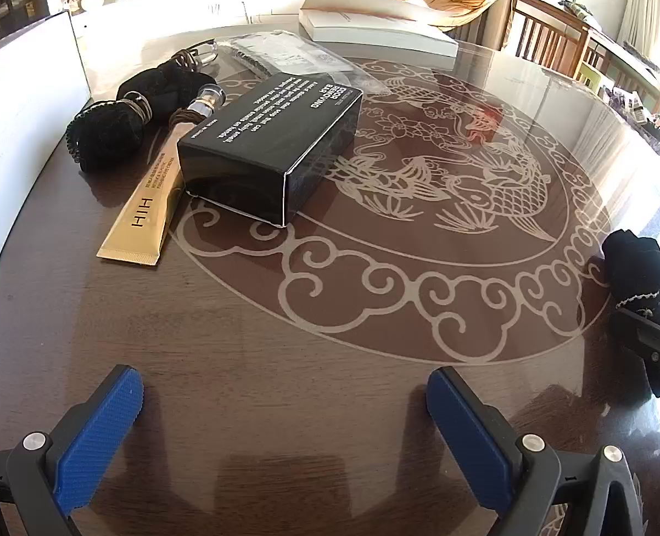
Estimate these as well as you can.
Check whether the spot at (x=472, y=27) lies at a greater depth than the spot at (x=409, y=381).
yes
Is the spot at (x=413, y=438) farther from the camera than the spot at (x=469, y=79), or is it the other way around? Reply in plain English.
Comparing the spot at (x=413, y=438) with the spot at (x=469, y=79), the object at greater depth is the spot at (x=469, y=79).
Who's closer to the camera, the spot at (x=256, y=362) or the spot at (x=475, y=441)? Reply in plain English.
Looking at the spot at (x=256, y=362) and the spot at (x=475, y=441), what sits nearer the lens is the spot at (x=475, y=441).
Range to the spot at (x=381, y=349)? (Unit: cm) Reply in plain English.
The estimated depth of the spot at (x=381, y=349) from the camera is 12.8 cm.
